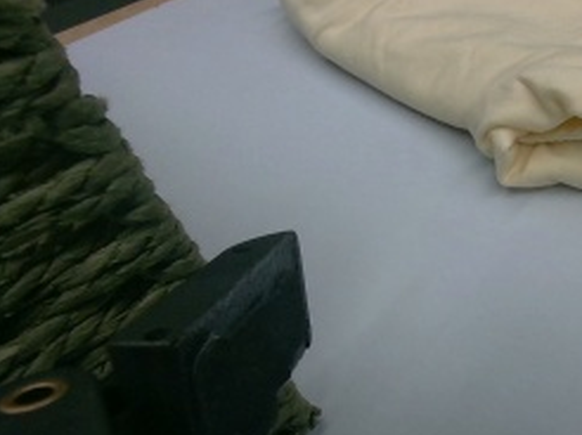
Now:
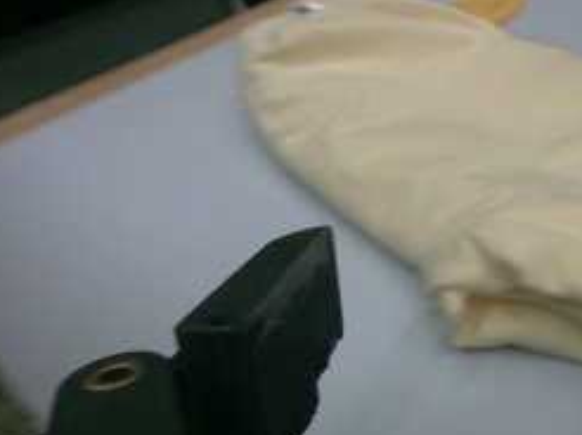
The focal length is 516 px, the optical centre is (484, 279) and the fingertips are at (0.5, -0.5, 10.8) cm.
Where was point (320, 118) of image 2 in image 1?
[362, 10]
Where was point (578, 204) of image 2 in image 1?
out of view
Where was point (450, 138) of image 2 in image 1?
[488, 21]
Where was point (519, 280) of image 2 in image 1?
[567, 110]
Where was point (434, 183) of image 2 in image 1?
[478, 50]
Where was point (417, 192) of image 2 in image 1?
[462, 58]
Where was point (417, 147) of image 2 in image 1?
[458, 27]
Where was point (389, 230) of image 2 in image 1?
[435, 95]
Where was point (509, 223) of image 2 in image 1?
[555, 67]
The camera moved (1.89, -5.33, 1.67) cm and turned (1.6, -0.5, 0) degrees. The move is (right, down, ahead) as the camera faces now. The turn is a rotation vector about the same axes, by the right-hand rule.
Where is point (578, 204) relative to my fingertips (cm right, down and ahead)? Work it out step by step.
Same point in image 1: out of view, so can't triangulate
Estimated depth ≈ 17.7 cm
Right of the camera = (x - centre x) × depth / focal length = (578 - 484) × 17.7 / 516 = 3.2 cm
Down from the camera = (y - centre y) × depth / focal length = (204 - 279) × 17.7 / 516 = -2.6 cm
From the fingertips = (right, down, depth) - fingertips = (3.2, -2.6, 17.7) - (0.5, -0.5, 10.8) = (2.7, -2.1, 6.9) cm
Between the fingers? no
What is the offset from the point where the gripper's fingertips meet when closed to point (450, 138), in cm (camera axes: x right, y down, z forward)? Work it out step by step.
Same point in image 1: (488, 21)
Lens distortion: small
Corrected for the turn = (488, 21) rotated by (-1.6, 0.5, 0) degrees = (492, 39)
Shift in y = 39 - 138 = -99 px
Pixels from centre = 39 - 279 = -240 px
Depth = (focal length × move down - pixels from centre × move ahead) / shift = (516 × (-5.33) - (-240) × 1.67) / (-99) = (-2750.28 - (-400.8)) / (-99) = -2349.48 / (-99) = 23.7 cm
Right of the camera = (x - centre x) × depth / focal length = (450 - 484) × 23.7 / 516 = -1.6 cm
Down from the camera = (y - centre y) × depth / focal length = (138 - 279) × 23.7 / 516 = -6.5 cm
From the fingertips = (right, down, depth) - fingertips = (-1.6, -6.5, 23.7) - (0.5, -0.5, 10.8) = (-2.1, -6.0, 12.9) cm
Between the fingers? no
